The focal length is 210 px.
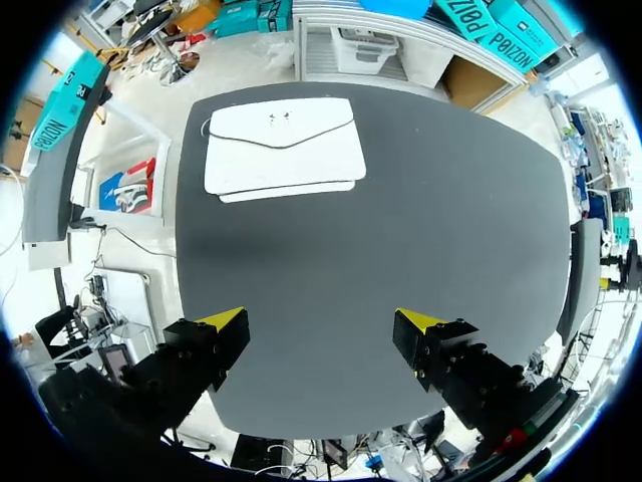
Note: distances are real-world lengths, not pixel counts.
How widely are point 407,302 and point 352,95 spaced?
14.43 inches

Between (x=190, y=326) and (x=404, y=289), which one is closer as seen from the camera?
(x=190, y=326)

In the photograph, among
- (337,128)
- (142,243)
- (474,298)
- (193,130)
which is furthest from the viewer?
(142,243)

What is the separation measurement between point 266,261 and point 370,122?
282 millimetres

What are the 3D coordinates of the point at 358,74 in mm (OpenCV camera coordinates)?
(225, -968, 962)

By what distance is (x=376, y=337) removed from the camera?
312 millimetres

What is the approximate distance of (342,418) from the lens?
311 millimetres

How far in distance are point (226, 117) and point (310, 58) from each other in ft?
3.810

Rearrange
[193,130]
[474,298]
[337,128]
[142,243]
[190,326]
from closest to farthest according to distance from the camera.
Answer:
[190,326] → [337,128] → [193,130] → [474,298] → [142,243]

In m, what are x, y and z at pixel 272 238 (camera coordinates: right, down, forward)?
(-0.069, -0.001, 0.302)

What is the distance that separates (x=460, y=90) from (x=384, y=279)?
138.6 centimetres

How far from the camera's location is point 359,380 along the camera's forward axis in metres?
0.311

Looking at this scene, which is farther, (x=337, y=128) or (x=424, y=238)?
(x=424, y=238)

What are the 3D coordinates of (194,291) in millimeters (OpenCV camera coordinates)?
(-204, 85, 293)

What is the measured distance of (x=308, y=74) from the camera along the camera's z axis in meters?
0.951

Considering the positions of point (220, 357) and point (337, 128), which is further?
point (337, 128)

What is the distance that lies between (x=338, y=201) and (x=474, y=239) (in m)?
0.271

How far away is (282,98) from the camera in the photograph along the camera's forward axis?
304 mm

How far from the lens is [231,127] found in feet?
0.759

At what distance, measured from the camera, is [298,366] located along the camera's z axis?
30.4 cm

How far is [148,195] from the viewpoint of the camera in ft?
3.123

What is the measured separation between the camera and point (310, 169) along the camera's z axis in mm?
241

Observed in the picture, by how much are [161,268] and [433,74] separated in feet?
6.657
